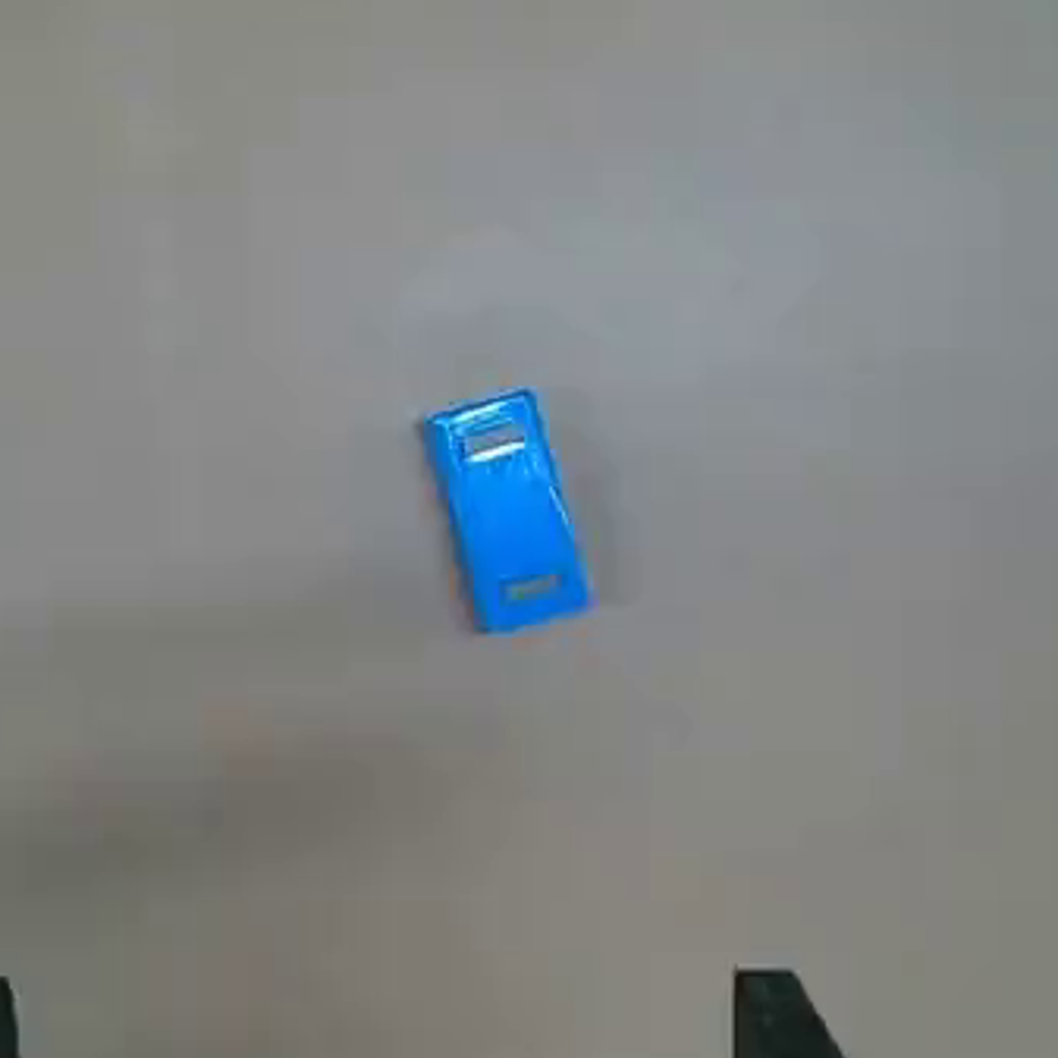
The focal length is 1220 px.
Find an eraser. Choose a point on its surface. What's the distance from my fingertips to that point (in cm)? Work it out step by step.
Where the fingertips would meet: at (386, 981), depth: about 15.6 cm
Eraser: at (503, 510), depth: about 56.8 cm
Forward = object depth - fingertip depth = 56.8 - 15.6 = 41.2 cm
Right of the fingertips: about 3.2 cm
Down from the fingertips: about -7.5 cm
Total distance = sqrt(forward^2 + right^2 + down^2) = sqrt(41.2^2 + 3.2^2 + (-7.5)^2) = 42.0 cm
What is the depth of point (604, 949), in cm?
62.3
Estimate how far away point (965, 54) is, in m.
0.584
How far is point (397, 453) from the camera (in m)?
0.599
